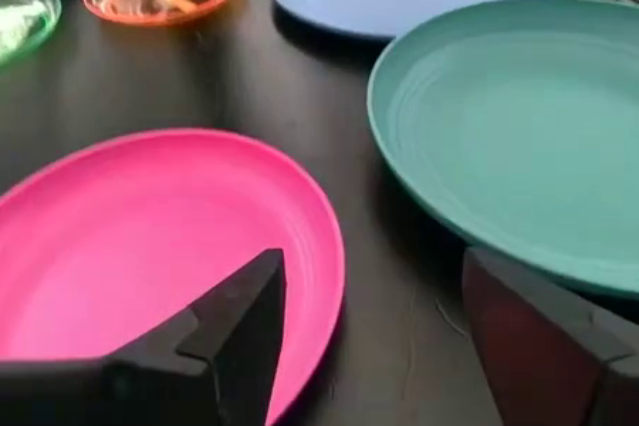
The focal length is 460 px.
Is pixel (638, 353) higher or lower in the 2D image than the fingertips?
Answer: Lower
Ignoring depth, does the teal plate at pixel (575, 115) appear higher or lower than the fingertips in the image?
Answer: Higher
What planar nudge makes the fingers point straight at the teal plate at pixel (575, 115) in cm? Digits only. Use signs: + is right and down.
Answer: (15.9, -0.1)
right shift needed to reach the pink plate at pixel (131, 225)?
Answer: No
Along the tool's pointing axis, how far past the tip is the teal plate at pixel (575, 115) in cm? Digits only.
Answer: 22.6
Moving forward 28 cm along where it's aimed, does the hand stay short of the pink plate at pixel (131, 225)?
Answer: No
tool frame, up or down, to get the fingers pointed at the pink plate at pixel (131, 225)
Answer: down
